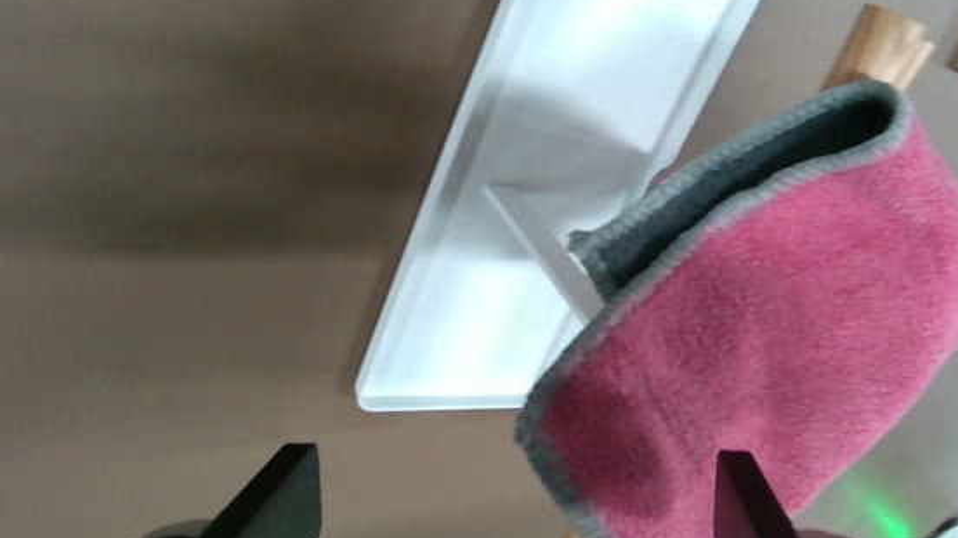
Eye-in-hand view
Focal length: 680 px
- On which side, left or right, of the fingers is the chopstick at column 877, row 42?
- Right, no doubt.
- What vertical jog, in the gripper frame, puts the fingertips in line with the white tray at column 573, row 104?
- It's 105 mm up in the gripper's frame.
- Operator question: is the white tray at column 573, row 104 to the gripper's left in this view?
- No
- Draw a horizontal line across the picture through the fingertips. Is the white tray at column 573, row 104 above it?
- Yes.
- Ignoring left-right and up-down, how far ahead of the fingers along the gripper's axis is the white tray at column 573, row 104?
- Something like 122 mm.
